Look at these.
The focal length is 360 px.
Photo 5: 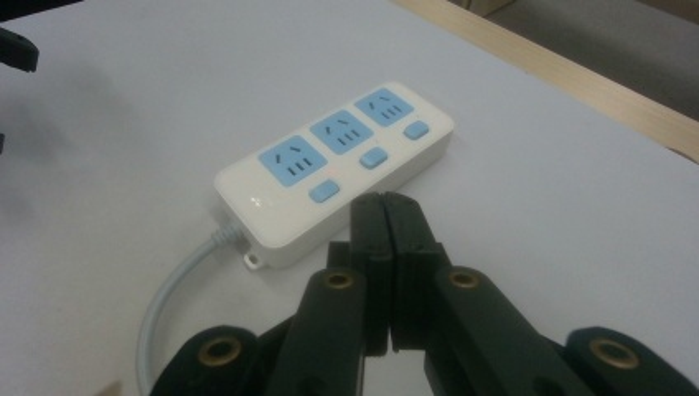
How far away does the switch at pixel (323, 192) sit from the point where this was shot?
Roughly 222 millimetres
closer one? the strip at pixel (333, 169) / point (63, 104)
The strip at pixel (333, 169)
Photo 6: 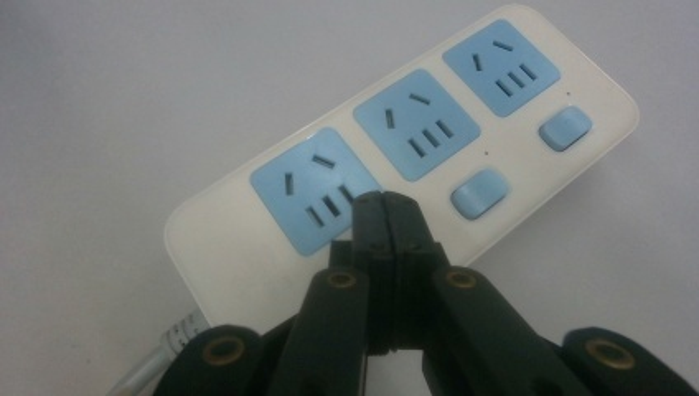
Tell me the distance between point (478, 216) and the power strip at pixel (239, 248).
Roughly 77 millimetres
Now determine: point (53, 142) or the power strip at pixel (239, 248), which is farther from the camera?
Point (53, 142)
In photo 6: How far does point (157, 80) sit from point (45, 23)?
Roughly 66 millimetres
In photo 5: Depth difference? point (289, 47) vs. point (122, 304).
Roughly 156 millimetres
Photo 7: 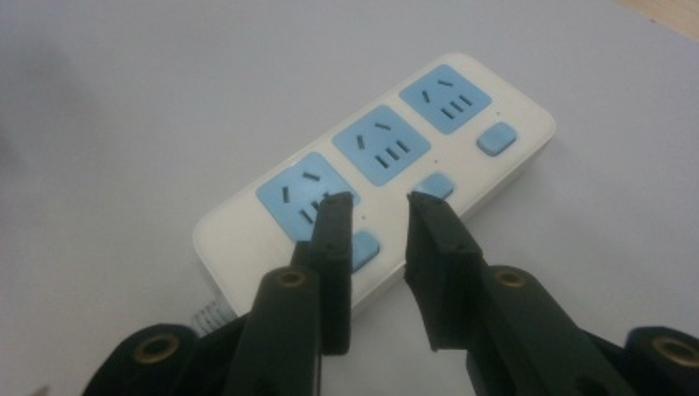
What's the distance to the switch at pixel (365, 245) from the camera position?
Roughly 145 millimetres
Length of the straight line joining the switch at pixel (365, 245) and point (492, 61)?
Roughly 157 millimetres
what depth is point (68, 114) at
Roughly 218 millimetres
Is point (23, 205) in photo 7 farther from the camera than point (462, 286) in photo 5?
Yep
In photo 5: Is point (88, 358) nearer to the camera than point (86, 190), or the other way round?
Point (88, 358)
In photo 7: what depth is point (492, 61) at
Roughly 226 millimetres
